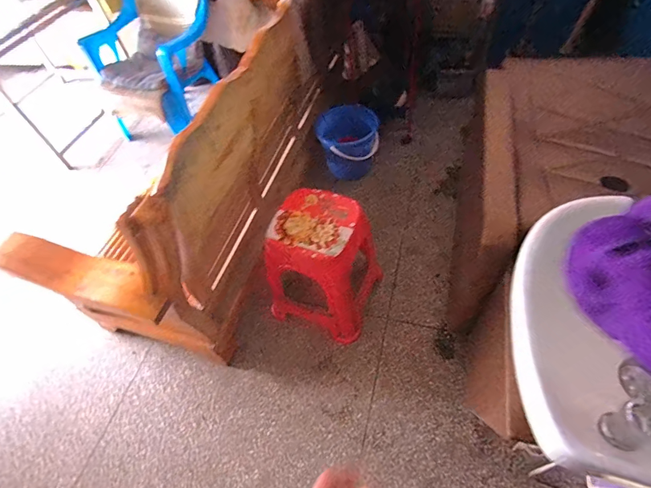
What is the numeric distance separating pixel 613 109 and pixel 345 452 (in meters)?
1.333

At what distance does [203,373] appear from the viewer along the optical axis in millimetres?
1407

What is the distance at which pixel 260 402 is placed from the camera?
132.2 cm

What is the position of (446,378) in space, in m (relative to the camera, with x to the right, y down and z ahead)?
(0.417, 0.464, 1.301)

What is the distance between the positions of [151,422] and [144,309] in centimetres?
54.5

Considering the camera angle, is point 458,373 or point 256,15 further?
point 256,15

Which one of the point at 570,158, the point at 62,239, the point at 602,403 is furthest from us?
the point at 62,239

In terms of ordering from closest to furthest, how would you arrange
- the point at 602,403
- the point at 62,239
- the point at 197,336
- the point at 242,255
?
the point at 602,403 → the point at 197,336 → the point at 242,255 → the point at 62,239

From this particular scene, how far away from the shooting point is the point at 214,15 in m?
2.245

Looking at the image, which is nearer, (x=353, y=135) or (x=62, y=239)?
(x=353, y=135)

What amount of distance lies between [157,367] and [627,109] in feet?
5.818

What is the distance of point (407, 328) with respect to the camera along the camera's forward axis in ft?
4.658

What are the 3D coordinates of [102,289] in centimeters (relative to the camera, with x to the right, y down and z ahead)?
(-62.4, 12.7, 105.7)

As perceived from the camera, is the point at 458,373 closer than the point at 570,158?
No

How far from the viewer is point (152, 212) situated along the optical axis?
0.764 m

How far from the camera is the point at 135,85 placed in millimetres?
2040

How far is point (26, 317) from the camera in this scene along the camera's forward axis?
174.6cm

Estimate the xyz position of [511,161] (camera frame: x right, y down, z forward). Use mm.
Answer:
(470, -209, 958)

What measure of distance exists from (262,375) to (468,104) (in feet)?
5.180

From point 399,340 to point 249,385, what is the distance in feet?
1.875

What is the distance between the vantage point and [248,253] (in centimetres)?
144.7

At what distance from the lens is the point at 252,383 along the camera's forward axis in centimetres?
137.4

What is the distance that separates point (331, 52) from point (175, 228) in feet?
4.277
